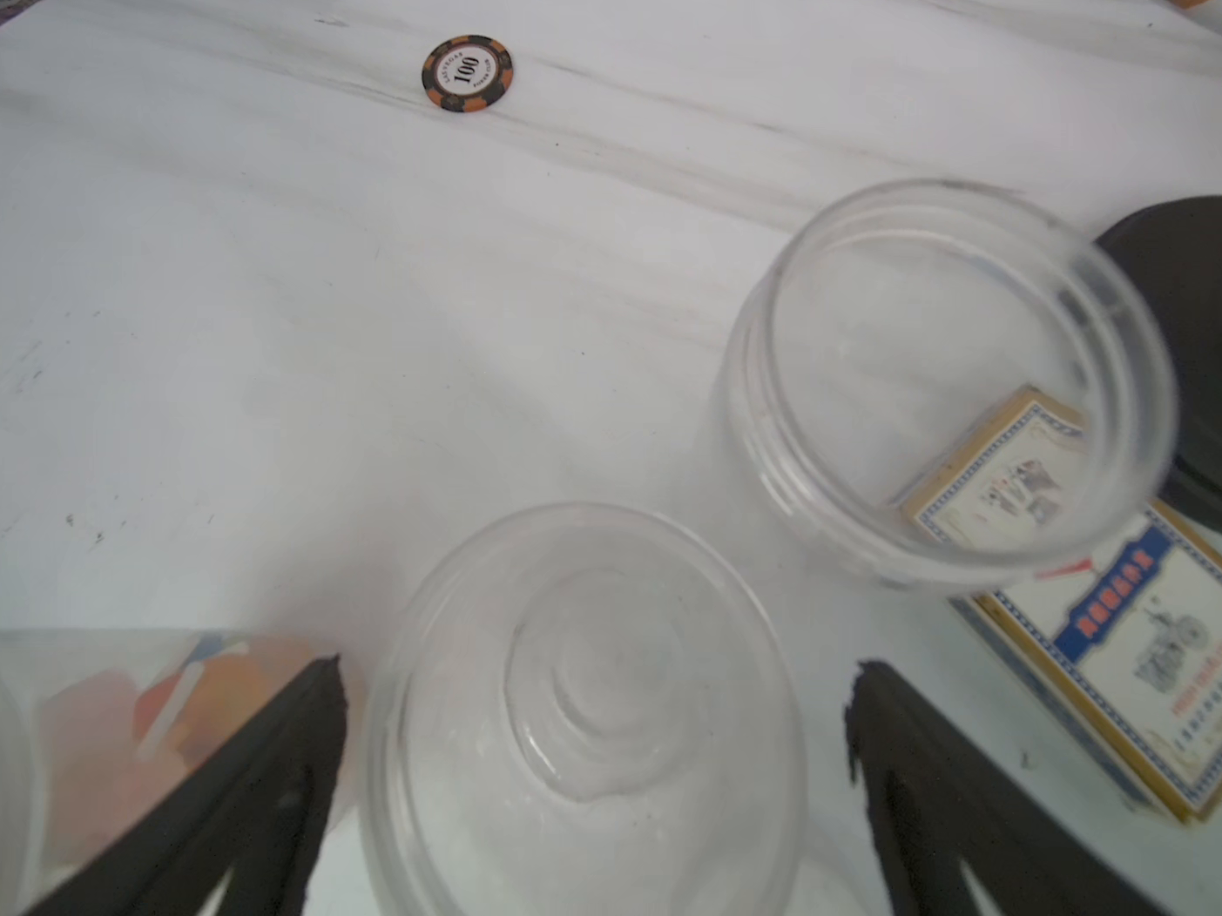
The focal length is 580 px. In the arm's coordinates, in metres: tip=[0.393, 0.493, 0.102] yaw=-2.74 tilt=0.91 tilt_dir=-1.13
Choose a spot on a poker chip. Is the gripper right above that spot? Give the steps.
Poker chip: pixel (468, 75)
Spot straight below the gripper: (609, 693)
Error right in the image ≈ -0.061 m
Error up in the image ≈ 0.222 m
Image right, in the arm's axes = (cos(yaw), sin(yaw)) = (cos(-2.74), sin(-2.74)) = (-0.920, -0.391)
Image up, in the arm's axes = (-sin(yaw), cos(yaw)) = (0.391, -0.920)
Move = error right * image right + error up * image up = -0.061 * (-0.920, -0.391) + 0.222 * (0.391, -0.920) = (0.143, -0.180) m
Goal = tip + move = (0.393, 0.493) + (0.143, -0.180) = (0.536, 0.313) m
Length of the move = sqrt(0.143^2 + (-0.180)^2) = 0.230 m
Lined up (within 0.02 m)? 0.230 >= 0.02, so no
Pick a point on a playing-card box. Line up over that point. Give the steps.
Playing-card box: pixel (1153, 659)
Spot straight below the gripper: (609, 693)
Error right in the image ≈ 0.139 m
Error up in the image ≈ 0.010 m
Image right, in the arm's axes = (cos(yaw), sin(yaw)) = (cos(-2.74), sin(-2.74)) = (-0.920, -0.391)
Image up, in the arm's axes = (-sin(yaw), cos(yaw)) = (0.391, -0.920)
Move = error right * image right + error up * image up = 0.139 * (-0.920, -0.391) + 0.010 * (0.391, -0.920) = (-0.124, -0.064) m
Goal = tip + move = (0.393, 0.493) + (-0.124, -0.064) = (0.269, 0.429) m
Length of the move = sqrt((-0.124)^2 + (-0.064)^2) = 0.140 m
Lined up to begin with (within 0.02 m)? 0.140 >= 0.02, so no
